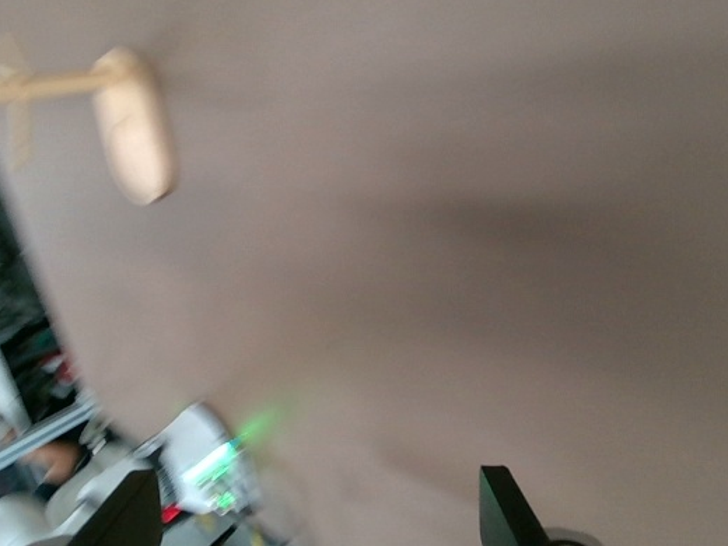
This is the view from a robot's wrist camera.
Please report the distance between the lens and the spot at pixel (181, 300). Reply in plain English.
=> From the viewpoint of this photo, the spot at pixel (181, 300) is 94.0cm away.
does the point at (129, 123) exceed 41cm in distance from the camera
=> yes
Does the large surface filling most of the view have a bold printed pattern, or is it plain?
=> It is plain, with only soft, blurry shadows across it.
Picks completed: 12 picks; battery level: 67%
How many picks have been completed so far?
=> So far, 12 picks have been completed.
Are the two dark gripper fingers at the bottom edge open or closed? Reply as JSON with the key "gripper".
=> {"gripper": "open"}
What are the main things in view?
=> wooden object, pale surface, white machine, gripper fingers
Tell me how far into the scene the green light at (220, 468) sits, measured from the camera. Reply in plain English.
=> From the lens, the green light at (220, 468) is about 98.9cm away.
